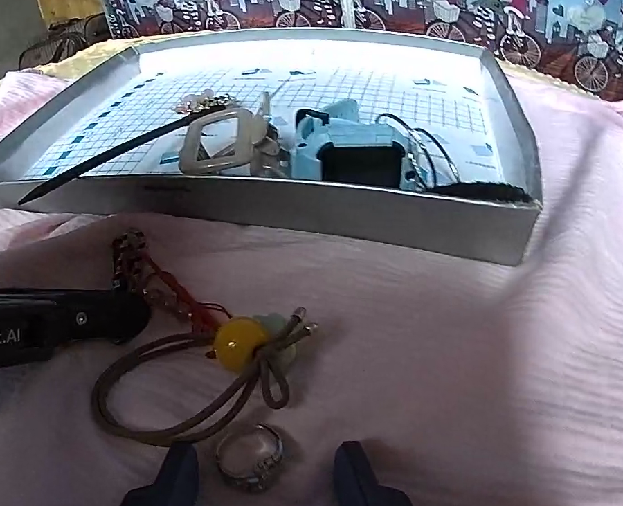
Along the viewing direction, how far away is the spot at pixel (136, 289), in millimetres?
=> roughly 164 mm
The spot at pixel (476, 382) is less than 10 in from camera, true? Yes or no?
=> yes
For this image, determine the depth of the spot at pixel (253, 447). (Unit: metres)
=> roughly 0.107 m
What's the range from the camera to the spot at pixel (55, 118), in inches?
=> roughly 12.1 in
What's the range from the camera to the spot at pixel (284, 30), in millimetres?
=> roughly 356 mm
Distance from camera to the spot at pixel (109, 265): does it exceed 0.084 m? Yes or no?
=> yes
